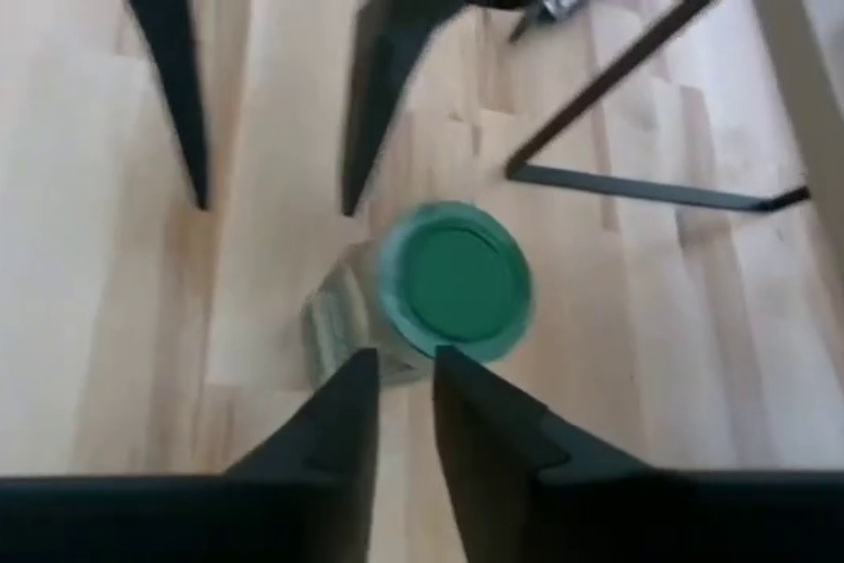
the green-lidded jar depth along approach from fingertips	0.024 metres
